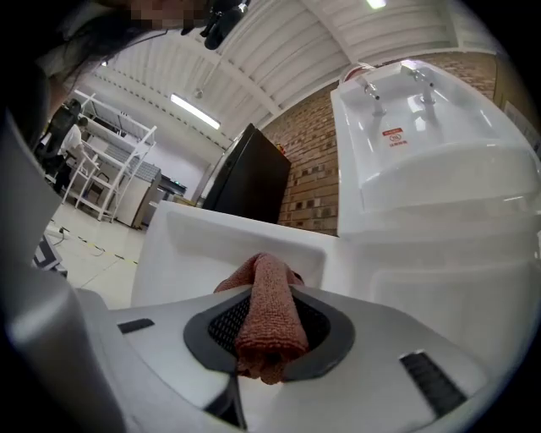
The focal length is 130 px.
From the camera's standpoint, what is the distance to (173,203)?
177mm

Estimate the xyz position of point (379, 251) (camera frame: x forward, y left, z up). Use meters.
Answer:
(0.113, -0.119, -0.039)

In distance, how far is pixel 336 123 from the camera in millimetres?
210

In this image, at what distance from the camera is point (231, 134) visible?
284.7 cm

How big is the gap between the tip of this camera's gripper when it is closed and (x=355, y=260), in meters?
0.104

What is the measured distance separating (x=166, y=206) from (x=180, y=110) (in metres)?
3.934

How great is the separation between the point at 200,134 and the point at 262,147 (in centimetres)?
341.7

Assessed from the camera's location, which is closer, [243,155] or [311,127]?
[243,155]

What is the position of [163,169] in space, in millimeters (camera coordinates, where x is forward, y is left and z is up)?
(2929, 3118, 1358)

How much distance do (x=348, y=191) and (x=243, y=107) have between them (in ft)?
10.424

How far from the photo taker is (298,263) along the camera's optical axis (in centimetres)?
15.5

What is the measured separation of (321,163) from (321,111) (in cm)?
79.6

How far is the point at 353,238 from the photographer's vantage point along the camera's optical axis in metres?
0.123

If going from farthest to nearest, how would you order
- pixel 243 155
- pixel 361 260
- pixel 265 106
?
1. pixel 265 106
2. pixel 243 155
3. pixel 361 260

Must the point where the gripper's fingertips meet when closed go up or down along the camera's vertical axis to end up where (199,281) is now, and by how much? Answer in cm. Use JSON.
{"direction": "down", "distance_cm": 4.5}

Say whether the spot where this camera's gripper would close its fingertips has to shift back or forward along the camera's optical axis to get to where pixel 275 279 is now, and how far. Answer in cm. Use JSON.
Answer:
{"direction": "back", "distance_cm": 2.5}

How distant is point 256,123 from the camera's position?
2500mm

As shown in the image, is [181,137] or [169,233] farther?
[181,137]

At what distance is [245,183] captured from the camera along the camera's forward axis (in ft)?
2.015

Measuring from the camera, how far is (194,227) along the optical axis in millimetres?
181

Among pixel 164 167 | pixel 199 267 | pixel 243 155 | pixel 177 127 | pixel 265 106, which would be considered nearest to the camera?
pixel 199 267

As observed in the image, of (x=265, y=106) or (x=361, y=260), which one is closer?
(x=361, y=260)

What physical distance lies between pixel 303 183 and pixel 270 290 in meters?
0.761

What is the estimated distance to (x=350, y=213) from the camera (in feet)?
0.426

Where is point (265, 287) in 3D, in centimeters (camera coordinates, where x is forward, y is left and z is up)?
(7.3, 0.4, -4.4)

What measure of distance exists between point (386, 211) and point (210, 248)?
0.741 ft

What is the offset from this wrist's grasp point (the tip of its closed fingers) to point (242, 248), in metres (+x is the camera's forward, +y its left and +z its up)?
(0.070, 0.034, 0.008)
